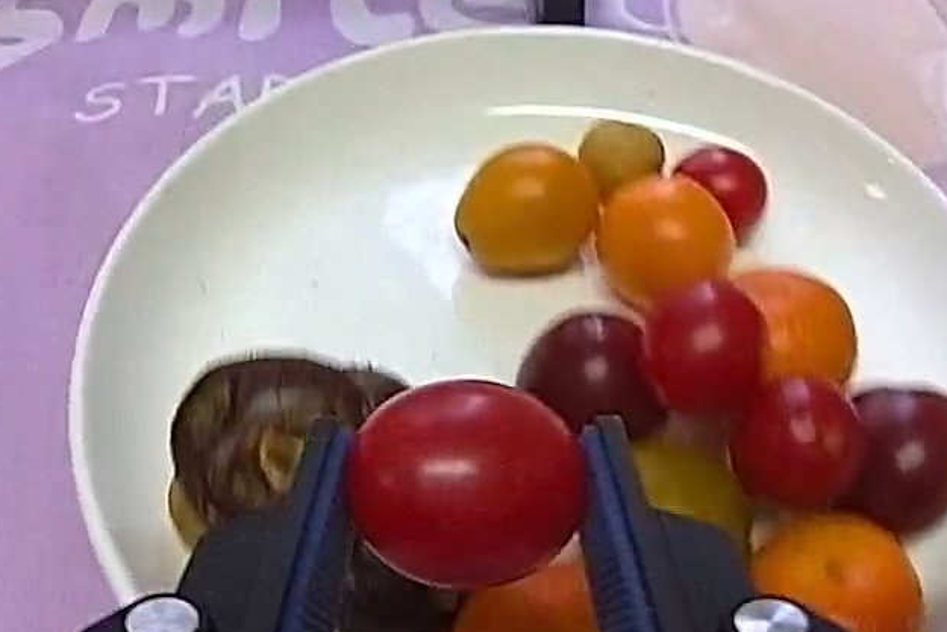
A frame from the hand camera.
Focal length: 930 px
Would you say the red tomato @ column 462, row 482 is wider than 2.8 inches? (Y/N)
N
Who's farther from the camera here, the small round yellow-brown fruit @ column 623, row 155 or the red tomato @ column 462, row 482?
the small round yellow-brown fruit
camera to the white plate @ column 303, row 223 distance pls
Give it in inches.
11.1 inches
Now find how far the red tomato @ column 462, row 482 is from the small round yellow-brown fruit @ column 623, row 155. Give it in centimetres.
18.8 centimetres
